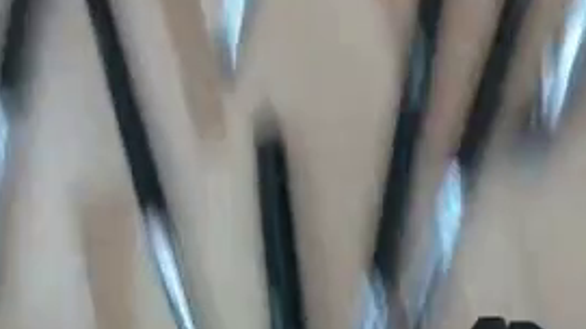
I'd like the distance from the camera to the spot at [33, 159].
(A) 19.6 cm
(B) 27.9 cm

(A)

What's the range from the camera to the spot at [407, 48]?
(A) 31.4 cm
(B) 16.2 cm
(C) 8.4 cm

(B)

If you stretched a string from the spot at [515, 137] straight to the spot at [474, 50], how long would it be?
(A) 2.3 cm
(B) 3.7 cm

(A)

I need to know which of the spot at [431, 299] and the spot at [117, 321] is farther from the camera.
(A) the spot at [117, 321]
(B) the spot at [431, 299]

(A)

